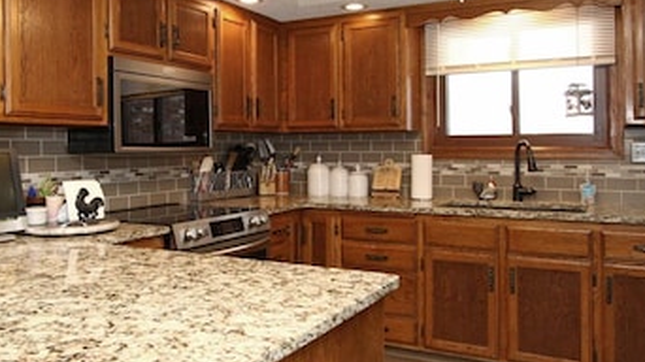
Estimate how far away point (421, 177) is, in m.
4.105
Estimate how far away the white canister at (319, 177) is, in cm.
452.3
